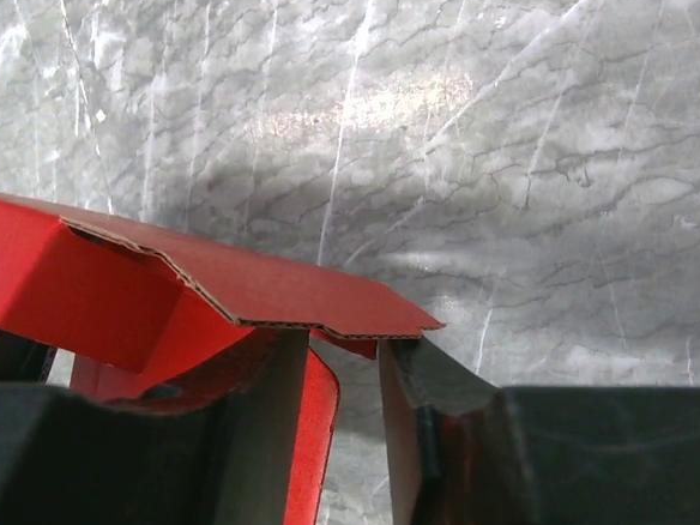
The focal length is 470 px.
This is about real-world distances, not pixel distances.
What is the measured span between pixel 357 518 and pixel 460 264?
144mm

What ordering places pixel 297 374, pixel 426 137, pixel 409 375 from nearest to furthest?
pixel 409 375
pixel 297 374
pixel 426 137

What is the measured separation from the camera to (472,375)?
87 millimetres

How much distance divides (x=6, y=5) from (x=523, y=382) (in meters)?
0.324

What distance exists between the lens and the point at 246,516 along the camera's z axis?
0.077 metres

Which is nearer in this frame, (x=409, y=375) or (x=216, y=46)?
(x=409, y=375)

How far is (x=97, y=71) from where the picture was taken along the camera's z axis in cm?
23.8

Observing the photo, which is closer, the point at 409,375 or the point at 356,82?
the point at 409,375

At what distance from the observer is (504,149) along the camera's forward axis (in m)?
0.164

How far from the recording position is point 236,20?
196 millimetres

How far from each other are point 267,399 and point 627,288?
131mm

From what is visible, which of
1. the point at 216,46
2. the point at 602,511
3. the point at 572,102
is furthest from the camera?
the point at 216,46

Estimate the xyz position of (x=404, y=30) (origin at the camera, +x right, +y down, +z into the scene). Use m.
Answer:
(0.020, -0.084, 0.168)

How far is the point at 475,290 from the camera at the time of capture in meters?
0.182

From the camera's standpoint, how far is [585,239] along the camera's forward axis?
16.0 centimetres

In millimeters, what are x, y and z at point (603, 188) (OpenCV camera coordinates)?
(84, -25, 154)

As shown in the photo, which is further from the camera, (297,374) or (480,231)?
(480,231)

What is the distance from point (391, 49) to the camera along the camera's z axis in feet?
0.565

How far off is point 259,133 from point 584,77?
0.129 meters

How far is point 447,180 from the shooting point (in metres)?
0.175

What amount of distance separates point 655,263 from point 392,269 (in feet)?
0.306

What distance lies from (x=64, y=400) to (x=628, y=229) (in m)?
0.166

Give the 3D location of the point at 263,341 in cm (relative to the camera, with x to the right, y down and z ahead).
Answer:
(-1.9, 1.7, 10.5)
